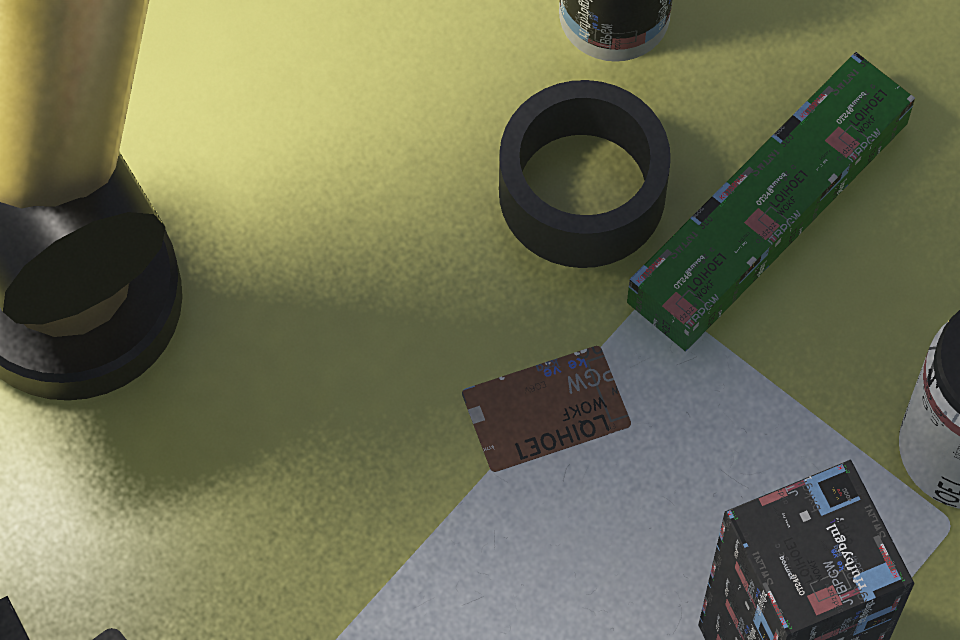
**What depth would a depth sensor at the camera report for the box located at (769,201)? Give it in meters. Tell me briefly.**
The depth is 1.70 m.

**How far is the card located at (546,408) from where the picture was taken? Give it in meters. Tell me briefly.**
About 1.68 m from the camera.

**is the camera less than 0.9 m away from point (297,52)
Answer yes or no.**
no

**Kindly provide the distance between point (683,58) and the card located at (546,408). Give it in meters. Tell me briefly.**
About 0.24 m, straight-line.

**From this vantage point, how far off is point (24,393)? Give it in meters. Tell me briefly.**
Maybe 1.69 m.

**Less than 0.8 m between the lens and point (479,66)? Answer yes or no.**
no

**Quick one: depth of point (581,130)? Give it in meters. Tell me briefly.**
Maybe 1.75 m.

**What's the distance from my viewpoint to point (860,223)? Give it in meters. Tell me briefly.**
Its depth is about 1.73 m.

